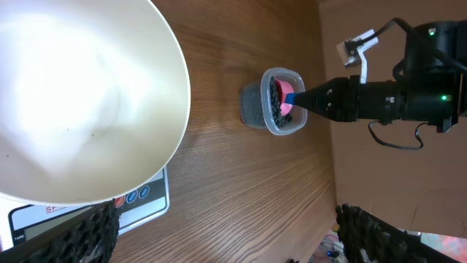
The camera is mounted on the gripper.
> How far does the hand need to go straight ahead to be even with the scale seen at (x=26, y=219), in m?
The scale seen at (x=26, y=219) is 0.067m ahead.
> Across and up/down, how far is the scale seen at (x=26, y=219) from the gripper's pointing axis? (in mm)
Move the gripper 166mm to the left and 74mm down.
